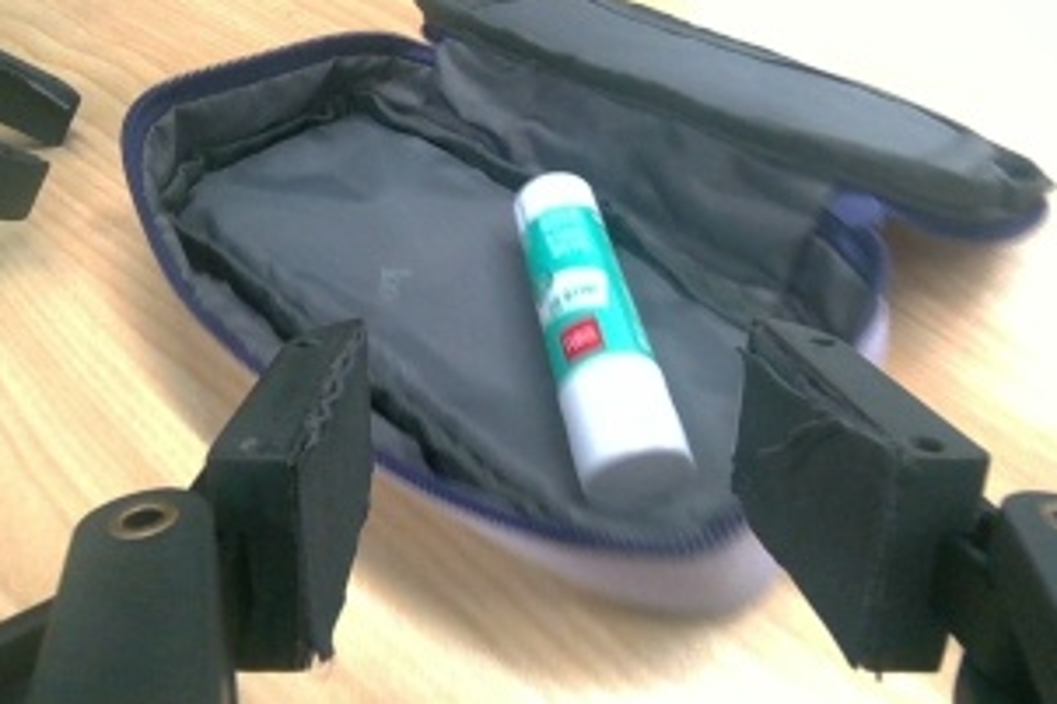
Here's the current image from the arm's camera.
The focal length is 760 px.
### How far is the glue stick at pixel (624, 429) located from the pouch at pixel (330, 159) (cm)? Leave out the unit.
15.3

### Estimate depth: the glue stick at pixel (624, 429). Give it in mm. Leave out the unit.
167

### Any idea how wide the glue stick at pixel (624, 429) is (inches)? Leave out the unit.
0.9

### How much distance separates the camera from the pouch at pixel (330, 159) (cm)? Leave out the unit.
26.5

